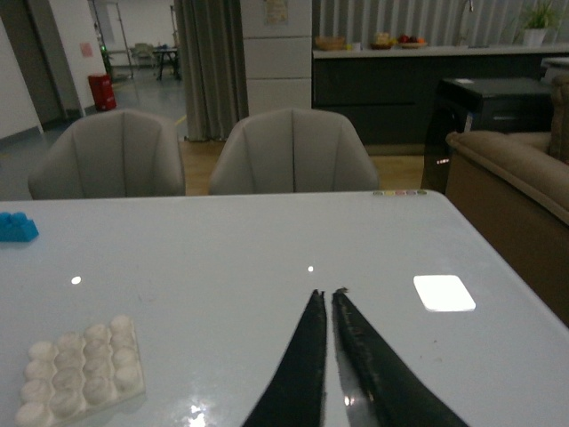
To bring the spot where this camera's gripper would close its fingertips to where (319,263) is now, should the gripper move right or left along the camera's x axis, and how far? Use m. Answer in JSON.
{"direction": "right", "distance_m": 0.057}

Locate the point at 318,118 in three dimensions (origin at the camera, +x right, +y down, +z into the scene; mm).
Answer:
(95, -278, 993)

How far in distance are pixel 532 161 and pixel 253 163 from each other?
99.0 cm

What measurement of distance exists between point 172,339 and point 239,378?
0.12m

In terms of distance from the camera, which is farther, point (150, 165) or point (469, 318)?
point (150, 165)

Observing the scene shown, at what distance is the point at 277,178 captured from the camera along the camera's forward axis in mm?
984

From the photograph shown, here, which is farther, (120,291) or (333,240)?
(333,240)

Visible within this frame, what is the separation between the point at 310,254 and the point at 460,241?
0.31 m

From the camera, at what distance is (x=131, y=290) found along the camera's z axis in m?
0.60

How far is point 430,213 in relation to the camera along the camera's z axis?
2.668 ft

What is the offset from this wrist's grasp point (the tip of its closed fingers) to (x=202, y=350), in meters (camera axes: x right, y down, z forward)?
(-0.121, 0.158, 0.381)

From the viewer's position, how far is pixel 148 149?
3.248ft

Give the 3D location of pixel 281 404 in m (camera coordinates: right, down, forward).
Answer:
(-0.001, 0.033, 0.062)

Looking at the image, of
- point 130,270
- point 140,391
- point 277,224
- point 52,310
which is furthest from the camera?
point 277,224

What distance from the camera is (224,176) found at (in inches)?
37.20

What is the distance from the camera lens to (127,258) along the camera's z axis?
68.4 centimetres

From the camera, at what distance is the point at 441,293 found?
576 mm

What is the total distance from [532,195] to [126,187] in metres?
1.28

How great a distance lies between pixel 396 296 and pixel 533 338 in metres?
0.19

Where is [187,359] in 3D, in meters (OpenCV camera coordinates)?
(-0.129, 0.188, 0.467)

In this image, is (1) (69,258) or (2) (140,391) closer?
(2) (140,391)

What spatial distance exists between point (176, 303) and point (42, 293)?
0.780ft

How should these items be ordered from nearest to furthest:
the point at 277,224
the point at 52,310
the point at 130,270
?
the point at 52,310 < the point at 130,270 < the point at 277,224

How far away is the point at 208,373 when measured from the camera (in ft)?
1.47

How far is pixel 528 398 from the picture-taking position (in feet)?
1.35

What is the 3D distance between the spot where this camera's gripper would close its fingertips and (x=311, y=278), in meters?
0.53

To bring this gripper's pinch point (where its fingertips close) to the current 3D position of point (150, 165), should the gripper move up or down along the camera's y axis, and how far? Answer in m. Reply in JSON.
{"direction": "up", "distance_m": 0.170}
